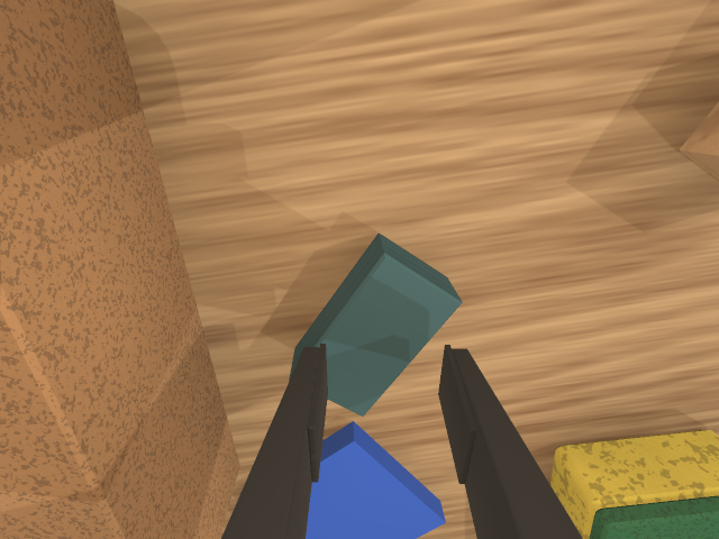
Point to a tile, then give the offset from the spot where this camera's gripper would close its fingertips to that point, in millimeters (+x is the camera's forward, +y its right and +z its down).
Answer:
(367, 493), offset (41, -3, 53)

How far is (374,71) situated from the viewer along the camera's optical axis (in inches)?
3.49

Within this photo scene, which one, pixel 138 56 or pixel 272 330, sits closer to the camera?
pixel 138 56

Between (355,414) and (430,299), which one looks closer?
(430,299)

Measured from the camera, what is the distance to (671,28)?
88 mm

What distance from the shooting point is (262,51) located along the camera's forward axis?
8.6 centimetres

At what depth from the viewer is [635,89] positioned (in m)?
0.093

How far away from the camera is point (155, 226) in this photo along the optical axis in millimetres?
90

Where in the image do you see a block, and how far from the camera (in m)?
(378, 322), 0.096 m

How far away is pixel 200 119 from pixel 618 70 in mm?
99

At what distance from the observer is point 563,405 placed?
0.433 feet

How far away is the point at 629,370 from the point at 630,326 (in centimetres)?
1.7

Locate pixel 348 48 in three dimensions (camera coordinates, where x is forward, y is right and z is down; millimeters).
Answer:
(87, -2, -50)

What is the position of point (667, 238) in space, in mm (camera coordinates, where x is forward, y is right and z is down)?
(109, 87, -9)

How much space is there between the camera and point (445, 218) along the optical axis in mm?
103

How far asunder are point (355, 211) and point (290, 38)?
0.042 m

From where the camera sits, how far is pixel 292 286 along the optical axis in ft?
0.359

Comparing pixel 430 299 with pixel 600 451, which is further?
pixel 600 451

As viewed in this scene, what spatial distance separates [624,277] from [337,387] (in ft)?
0.292
